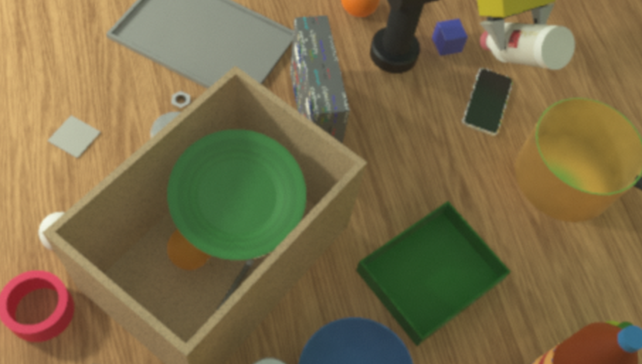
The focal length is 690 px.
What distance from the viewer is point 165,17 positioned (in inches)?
55.30

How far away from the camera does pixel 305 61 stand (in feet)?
3.90

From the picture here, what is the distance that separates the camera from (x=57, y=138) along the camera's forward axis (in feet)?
4.10

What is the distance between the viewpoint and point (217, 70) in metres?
1.35

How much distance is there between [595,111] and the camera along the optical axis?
4.197ft

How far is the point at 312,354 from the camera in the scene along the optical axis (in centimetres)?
107.8

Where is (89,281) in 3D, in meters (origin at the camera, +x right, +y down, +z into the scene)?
(-0.319, 0.138, 0.965)

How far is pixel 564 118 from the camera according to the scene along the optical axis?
131.0cm

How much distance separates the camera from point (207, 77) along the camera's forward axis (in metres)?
1.34

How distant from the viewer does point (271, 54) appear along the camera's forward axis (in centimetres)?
138.5
